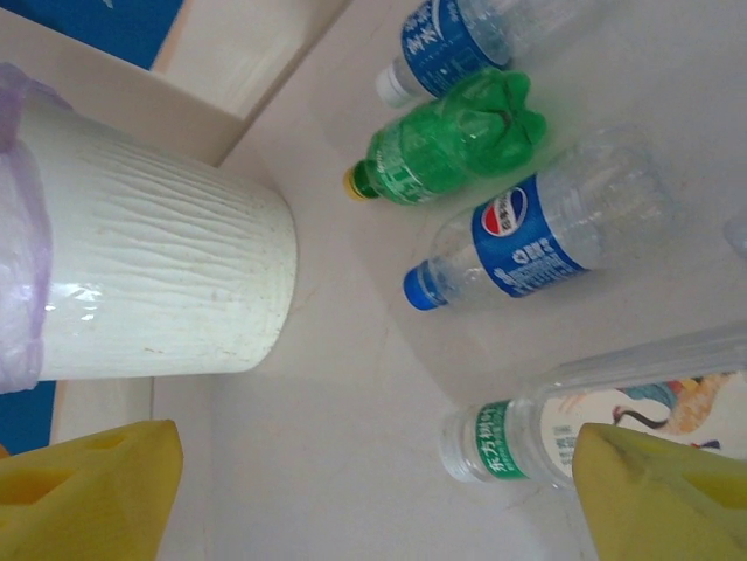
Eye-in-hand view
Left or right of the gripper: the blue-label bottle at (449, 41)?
Right

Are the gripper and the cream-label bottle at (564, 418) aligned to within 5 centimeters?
No

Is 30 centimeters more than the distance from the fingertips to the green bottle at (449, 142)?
Yes

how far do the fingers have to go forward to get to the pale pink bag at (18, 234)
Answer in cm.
21 centimeters

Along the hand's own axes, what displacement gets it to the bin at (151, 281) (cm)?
18 centimeters to the left, 9 centimeters down and 26 centimeters forward

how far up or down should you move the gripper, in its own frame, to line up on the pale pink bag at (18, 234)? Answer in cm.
4 centimeters down

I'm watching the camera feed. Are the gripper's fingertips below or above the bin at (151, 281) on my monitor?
Below

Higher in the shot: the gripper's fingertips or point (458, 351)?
Point (458, 351)

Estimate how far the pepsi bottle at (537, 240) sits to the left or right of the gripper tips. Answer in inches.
3 inches to the right

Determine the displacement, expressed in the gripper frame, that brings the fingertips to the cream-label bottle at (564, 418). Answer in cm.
8 centimeters to the right, 6 centimeters down and 8 centimeters forward

